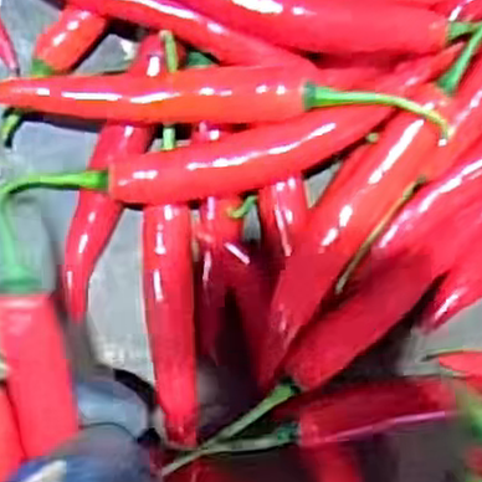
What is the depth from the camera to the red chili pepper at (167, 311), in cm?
37.4
